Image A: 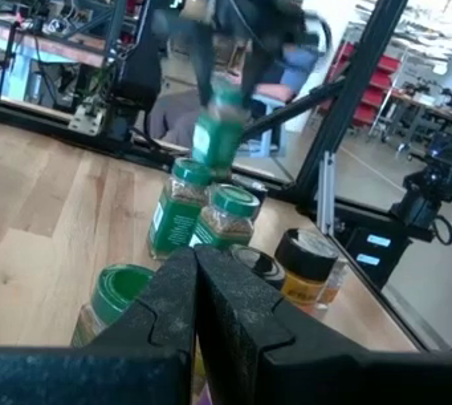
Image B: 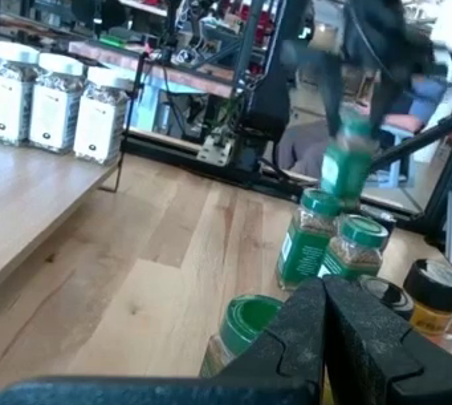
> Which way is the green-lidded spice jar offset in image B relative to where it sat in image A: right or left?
right
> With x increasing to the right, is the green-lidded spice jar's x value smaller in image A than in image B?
yes
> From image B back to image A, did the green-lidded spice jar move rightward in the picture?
no
